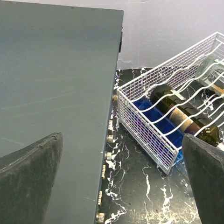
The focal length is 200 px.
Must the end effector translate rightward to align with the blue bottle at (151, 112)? yes
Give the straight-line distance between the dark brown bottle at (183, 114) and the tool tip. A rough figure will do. 40cm
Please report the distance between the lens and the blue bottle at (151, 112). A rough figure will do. 54cm
